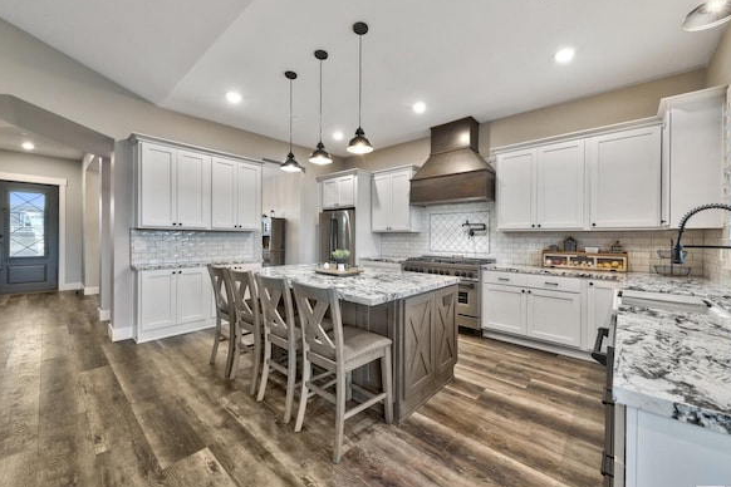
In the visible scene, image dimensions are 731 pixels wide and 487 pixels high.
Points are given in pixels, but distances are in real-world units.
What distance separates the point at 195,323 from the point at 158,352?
74 centimetres

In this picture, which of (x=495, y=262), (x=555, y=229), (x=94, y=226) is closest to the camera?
(x=555, y=229)

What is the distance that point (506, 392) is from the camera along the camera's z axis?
2.50 m

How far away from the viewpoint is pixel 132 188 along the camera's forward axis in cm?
394

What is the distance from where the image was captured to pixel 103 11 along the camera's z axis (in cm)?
259

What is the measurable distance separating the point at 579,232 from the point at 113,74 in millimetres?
5643

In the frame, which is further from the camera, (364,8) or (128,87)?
(128,87)

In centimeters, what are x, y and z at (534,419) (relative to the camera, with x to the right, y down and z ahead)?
(118, 123, 212)

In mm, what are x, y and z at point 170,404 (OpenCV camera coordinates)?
(-1471, 1220, 2388)

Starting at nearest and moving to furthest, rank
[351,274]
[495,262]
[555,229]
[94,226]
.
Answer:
[351,274] < [555,229] < [495,262] < [94,226]

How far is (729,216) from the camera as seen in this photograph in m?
2.18

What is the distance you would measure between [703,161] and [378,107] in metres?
3.20

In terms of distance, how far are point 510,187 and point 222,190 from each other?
153 inches

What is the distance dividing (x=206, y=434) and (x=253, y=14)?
3.03 metres

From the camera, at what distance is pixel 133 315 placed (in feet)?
12.8

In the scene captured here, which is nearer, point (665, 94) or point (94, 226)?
point (665, 94)

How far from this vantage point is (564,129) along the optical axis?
3603mm

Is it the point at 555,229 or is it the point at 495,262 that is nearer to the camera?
the point at 555,229

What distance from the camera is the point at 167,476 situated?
1710 mm

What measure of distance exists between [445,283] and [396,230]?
2.61 meters

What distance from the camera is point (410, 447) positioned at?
1.89 m

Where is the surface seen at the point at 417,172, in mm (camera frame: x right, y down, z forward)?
(804, -1083, 4643)

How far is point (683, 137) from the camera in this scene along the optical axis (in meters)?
2.53
